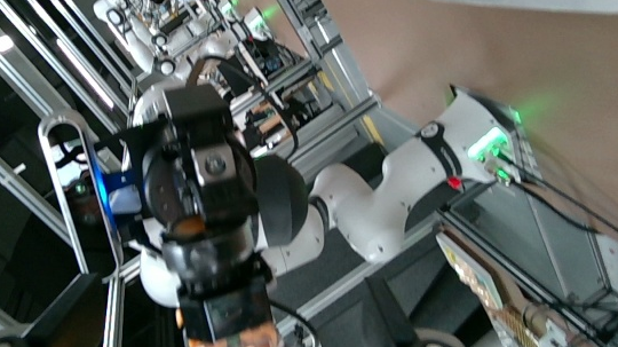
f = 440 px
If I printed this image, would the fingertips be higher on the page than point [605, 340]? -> yes
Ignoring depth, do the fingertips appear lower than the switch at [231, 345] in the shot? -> no
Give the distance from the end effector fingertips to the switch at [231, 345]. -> 21mm
